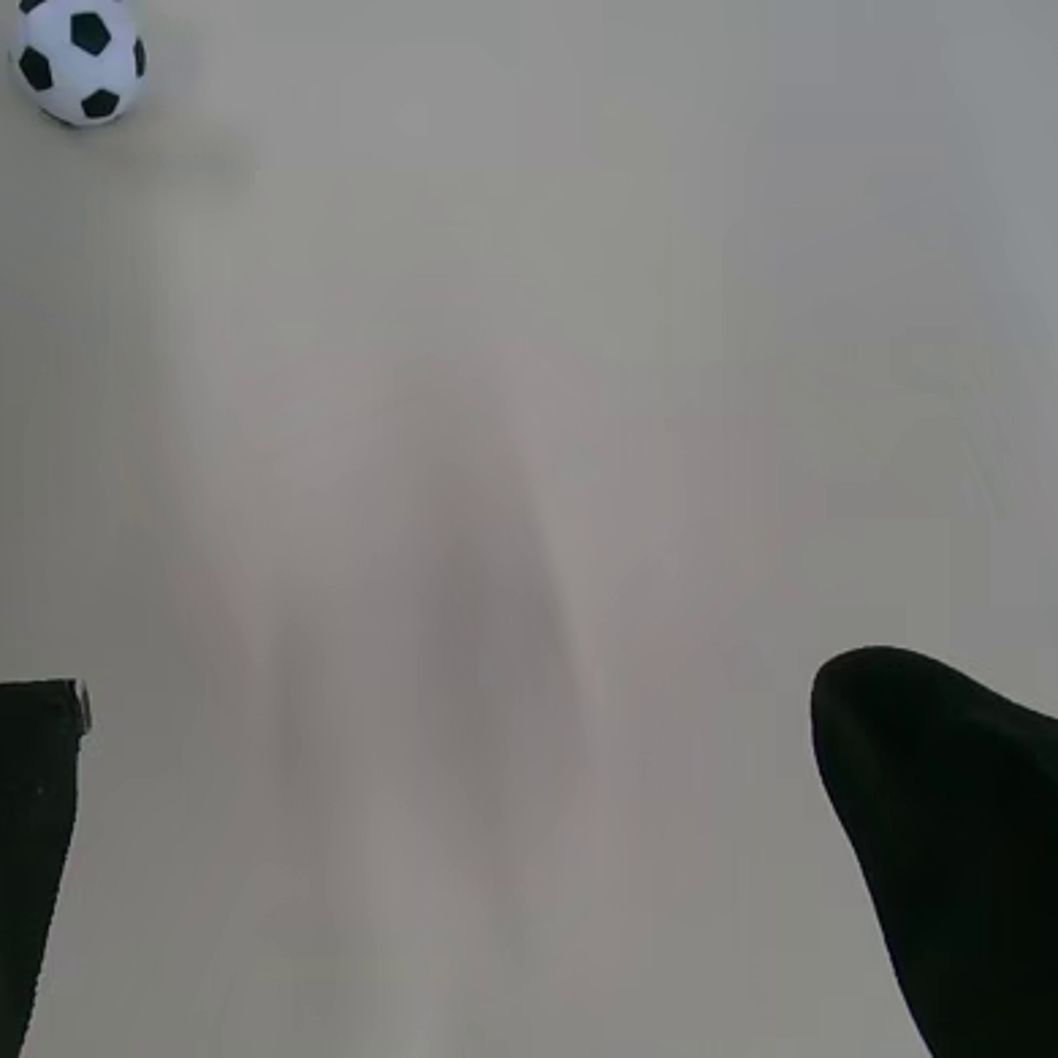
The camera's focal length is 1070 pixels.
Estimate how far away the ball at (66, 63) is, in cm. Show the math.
Physical span: about 2.1 cm
Edges: (12, 63), (145, 63)
Span in pixels = 145 - 12 = 133 px
Depth = focal length * physical span / span in pixels = 1070 * 2.1 / 133 = 16.9 cm
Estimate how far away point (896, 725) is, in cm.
8.6
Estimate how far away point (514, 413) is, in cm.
18.9
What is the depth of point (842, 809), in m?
0.097
